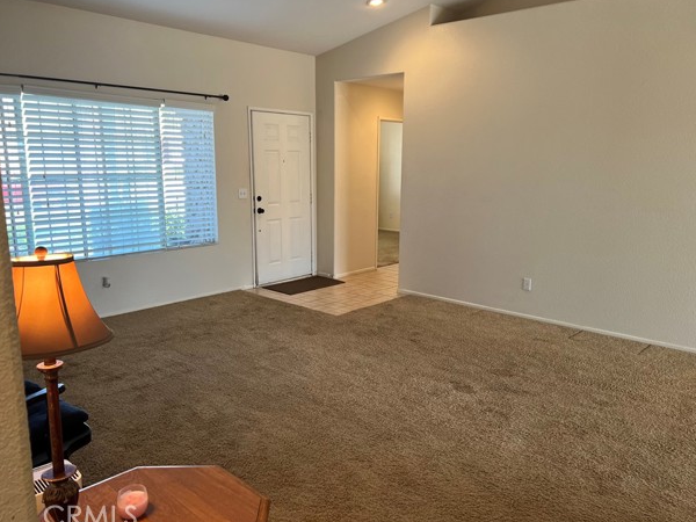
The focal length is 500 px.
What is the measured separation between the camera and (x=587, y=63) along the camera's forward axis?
416 cm

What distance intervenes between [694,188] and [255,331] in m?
3.73

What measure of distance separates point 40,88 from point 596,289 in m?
5.04

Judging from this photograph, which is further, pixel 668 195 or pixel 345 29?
pixel 345 29

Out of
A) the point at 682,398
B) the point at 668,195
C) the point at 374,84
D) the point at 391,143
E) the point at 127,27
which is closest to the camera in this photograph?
the point at 682,398

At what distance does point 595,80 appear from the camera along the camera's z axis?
4.13 m

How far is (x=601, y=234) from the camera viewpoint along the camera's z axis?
427cm

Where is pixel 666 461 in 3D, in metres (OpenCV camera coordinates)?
(1.60, 1.01, 2.51)

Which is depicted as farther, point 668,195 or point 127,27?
point 127,27

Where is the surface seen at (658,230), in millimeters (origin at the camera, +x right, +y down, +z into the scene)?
(2491, -247, 3977)

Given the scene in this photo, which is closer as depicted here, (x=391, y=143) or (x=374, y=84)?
(x=374, y=84)

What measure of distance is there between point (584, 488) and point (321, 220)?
4.76 meters

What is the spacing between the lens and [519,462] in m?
2.50

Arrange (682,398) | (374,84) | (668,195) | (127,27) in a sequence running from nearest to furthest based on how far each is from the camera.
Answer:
(682,398) → (668,195) → (127,27) → (374,84)

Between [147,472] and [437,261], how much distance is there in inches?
165

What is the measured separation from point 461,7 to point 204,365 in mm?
4366

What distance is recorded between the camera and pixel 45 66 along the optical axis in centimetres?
419

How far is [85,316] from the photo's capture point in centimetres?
126

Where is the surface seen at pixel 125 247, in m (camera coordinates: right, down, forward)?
(-2.17, -0.13, 4.88)

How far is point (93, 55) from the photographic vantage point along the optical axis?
175 inches

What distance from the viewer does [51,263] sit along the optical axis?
120cm

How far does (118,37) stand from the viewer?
4.57m

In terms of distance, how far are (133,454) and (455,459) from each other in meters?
1.63
